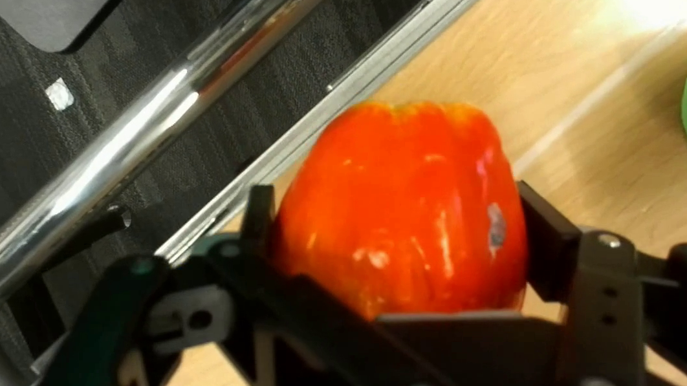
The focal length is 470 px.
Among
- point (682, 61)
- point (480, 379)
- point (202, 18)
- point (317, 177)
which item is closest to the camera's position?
point (480, 379)

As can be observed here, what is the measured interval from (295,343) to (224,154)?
958 mm

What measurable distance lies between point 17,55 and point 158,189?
0.41 meters

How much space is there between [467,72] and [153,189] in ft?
3.11

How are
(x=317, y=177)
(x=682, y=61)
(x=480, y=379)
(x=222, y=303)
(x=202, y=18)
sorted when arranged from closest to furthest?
(x=480, y=379) < (x=222, y=303) < (x=317, y=177) < (x=682, y=61) < (x=202, y=18)

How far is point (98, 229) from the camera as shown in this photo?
2.979 ft

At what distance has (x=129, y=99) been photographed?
1.00m

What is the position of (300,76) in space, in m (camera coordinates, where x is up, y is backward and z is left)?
(0.242, -0.982, 0.090)

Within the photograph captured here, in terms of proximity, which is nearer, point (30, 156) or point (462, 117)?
point (462, 117)

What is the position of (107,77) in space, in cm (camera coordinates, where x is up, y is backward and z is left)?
(24.5, -98.7, 50.2)

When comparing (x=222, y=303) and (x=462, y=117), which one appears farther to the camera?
(x=462, y=117)

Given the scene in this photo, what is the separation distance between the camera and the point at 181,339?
0.345 feet

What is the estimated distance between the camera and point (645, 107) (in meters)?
0.18

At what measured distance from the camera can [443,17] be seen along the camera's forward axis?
0.602ft

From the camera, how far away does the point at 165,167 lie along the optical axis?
3.281 ft

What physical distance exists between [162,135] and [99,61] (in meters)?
0.93

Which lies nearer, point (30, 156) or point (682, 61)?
point (682, 61)

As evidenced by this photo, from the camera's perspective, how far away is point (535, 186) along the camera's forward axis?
18.6cm

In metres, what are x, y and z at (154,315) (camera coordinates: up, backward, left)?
(-0.026, -0.099, 0.040)

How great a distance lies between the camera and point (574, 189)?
0.19m

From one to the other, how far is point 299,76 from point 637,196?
854 mm

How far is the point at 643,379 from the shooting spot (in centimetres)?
7.3

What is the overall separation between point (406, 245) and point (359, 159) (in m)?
0.03
